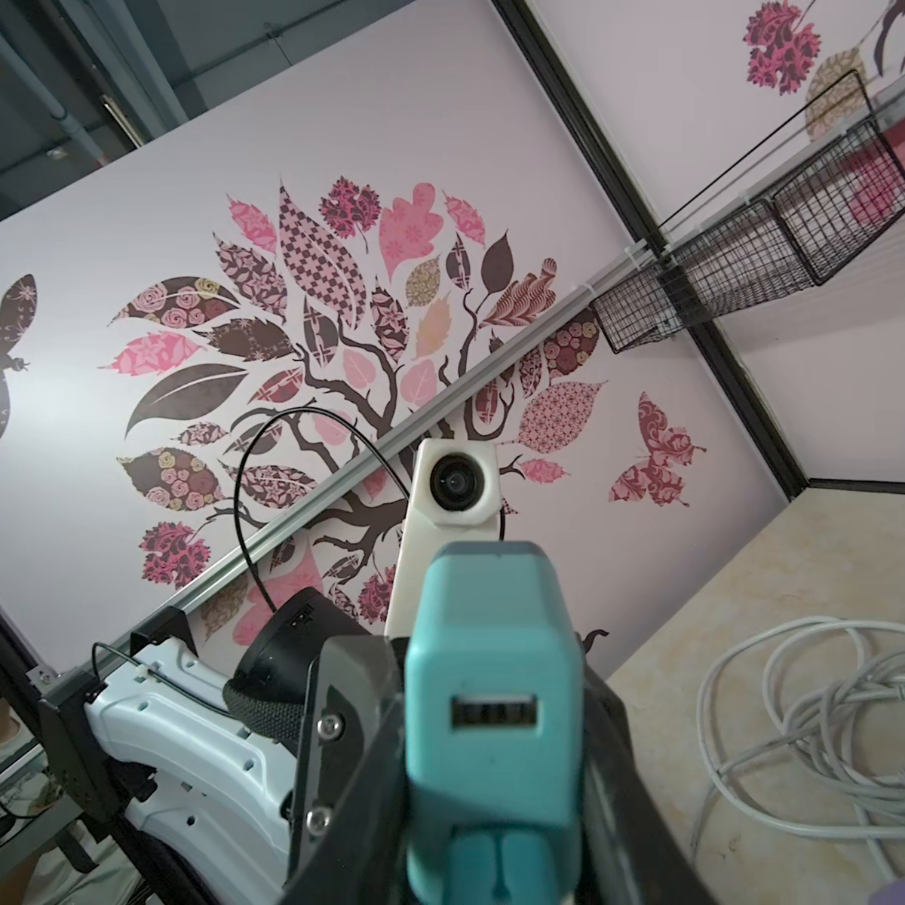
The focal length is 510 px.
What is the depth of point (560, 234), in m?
0.811
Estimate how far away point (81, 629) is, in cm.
64.6
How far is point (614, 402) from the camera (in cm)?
82.2
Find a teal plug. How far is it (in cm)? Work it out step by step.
Location: (495, 661)
Edge pixels: (406, 723), (582, 723)
Span in the image = 582 - 406 = 176 px
Physical span: about 2.5 cm
Depth = focal length * physical span / span in the image = 510 * 2.5 / 176 = 7.2 cm
